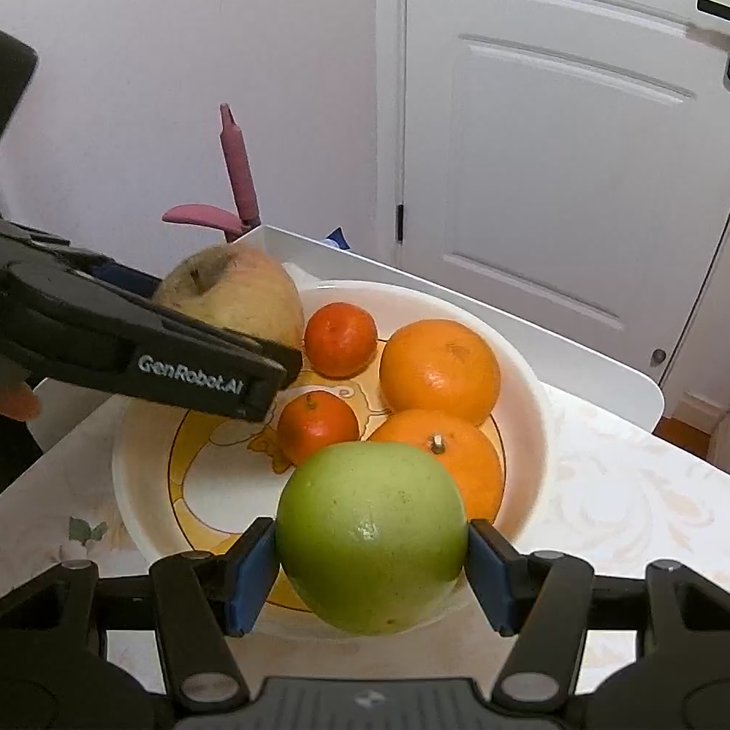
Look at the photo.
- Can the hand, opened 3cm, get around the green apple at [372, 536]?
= Nope.
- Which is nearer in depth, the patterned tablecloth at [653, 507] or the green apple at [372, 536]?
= green apple
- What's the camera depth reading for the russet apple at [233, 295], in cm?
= 21.0
